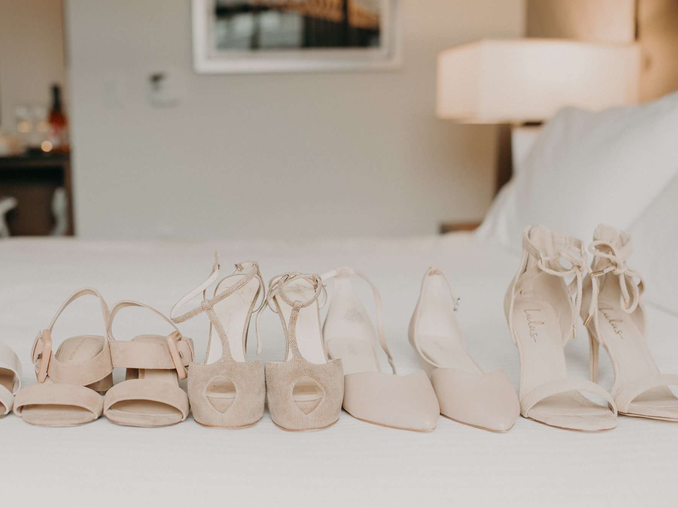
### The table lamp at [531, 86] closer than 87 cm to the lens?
no

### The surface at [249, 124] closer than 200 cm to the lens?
no

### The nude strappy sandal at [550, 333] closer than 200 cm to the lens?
yes

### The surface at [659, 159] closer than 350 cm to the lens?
yes

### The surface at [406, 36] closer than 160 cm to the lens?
no

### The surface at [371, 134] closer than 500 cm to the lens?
yes

